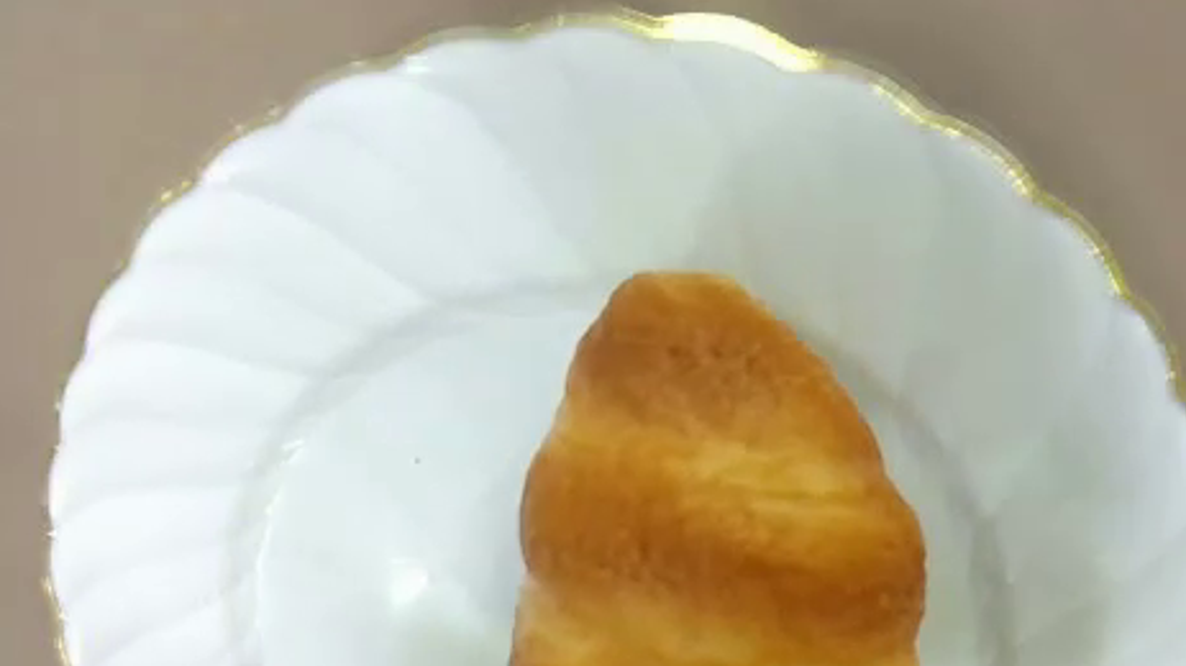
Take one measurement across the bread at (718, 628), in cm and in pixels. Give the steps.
Actual size ≈ 4.5 cm
Edge pixels: (516, 625), (918, 632)
Size in pixels = sqrt((918 - 516)^2 + (632 - 625)^2) = 402 px
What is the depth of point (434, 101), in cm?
12.8
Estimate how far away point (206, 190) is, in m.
0.132
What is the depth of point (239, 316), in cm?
14.2
